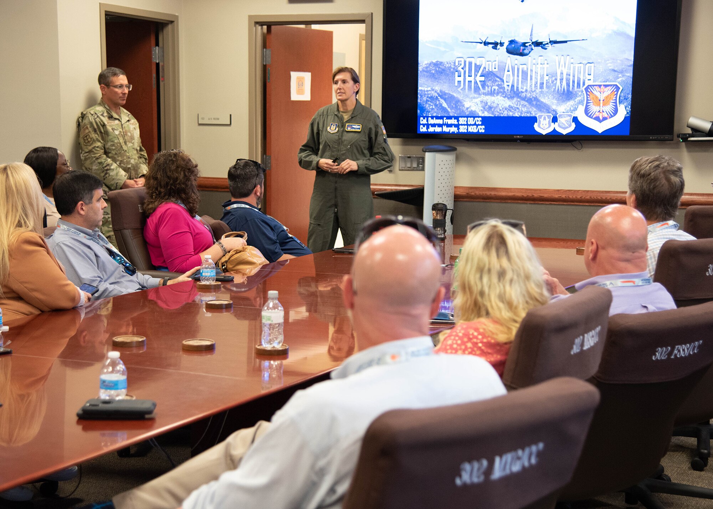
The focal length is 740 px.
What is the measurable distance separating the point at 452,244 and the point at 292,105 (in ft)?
9.87

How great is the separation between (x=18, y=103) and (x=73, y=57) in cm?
56

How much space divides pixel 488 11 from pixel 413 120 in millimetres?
1049

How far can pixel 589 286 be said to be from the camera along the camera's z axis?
1.90m

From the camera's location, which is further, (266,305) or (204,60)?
(204,60)

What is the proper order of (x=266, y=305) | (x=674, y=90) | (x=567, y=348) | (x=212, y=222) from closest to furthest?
(x=567, y=348) < (x=266, y=305) < (x=212, y=222) < (x=674, y=90)

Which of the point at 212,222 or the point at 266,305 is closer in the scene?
the point at 266,305

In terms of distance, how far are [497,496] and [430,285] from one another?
0.33 m

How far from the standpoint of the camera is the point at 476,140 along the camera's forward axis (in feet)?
20.1

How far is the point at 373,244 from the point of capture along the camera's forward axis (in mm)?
1155

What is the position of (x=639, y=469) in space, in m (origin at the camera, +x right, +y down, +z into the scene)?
(0.75, 0.57, 1.96)

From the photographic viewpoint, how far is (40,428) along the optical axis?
1480 mm

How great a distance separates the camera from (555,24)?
229 inches

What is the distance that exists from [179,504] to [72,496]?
1.25 m

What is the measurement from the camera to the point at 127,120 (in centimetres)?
596

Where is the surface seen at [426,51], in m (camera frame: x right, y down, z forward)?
(0.58, -1.68, 6.14)

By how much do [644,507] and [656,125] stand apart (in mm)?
3846

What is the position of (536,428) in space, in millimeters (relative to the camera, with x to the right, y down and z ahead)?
(237, 229, 978)

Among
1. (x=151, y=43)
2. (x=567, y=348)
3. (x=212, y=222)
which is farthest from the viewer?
(x=151, y=43)

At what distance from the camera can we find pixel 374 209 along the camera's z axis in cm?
647

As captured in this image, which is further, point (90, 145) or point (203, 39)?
point (203, 39)

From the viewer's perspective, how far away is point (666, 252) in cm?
255

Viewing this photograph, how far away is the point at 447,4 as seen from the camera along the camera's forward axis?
6035 mm
